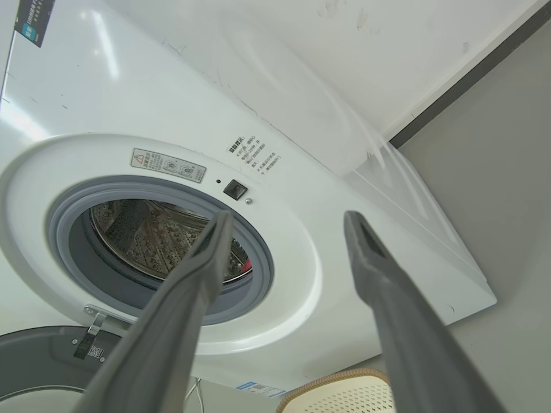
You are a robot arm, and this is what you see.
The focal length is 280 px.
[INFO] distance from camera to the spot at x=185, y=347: 7.1 centimeters
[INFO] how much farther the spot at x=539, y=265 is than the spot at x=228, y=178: 10.8 centimeters
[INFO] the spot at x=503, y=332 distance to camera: 44.0 centimeters
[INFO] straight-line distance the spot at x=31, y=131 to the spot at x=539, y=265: 72.8 centimeters
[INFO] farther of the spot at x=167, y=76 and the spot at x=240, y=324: The spot at x=240, y=324
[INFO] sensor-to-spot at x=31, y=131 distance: 29.0 centimeters
